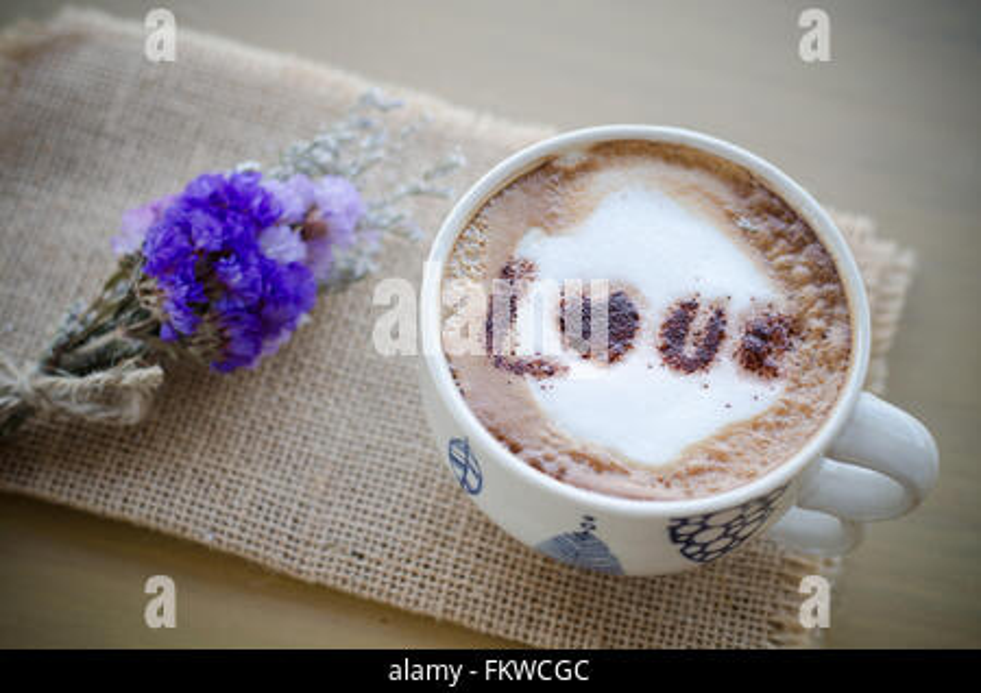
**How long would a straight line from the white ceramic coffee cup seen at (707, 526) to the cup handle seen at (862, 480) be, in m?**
0.044 m

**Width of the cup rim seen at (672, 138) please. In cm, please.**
9.7 cm

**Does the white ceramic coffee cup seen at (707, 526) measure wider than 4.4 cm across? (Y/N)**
Y

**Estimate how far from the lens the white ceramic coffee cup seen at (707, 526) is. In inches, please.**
11.2 in

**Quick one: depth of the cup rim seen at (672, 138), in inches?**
12.4 in

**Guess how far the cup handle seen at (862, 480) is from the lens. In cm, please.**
30.6 cm

